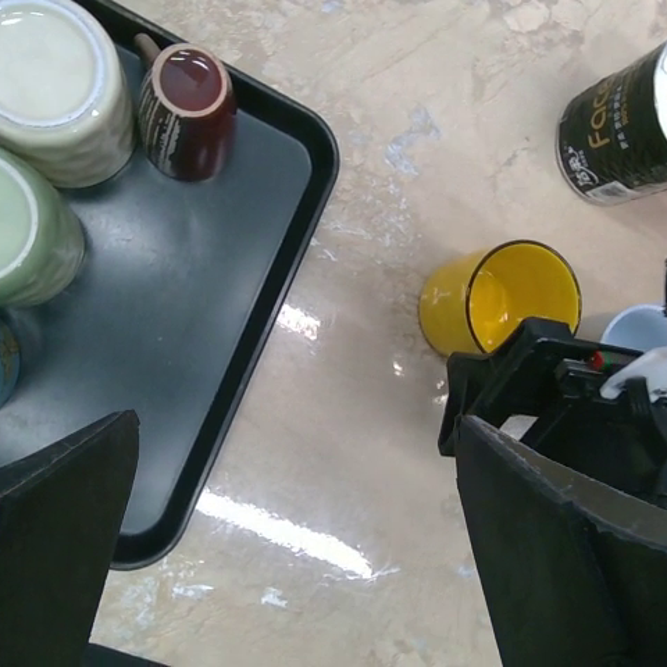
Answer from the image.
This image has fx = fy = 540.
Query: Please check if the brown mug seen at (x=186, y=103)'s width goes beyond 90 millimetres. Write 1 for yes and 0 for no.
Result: 0
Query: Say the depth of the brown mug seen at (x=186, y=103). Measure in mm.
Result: 299 millimetres
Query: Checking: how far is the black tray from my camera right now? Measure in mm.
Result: 381 millimetres
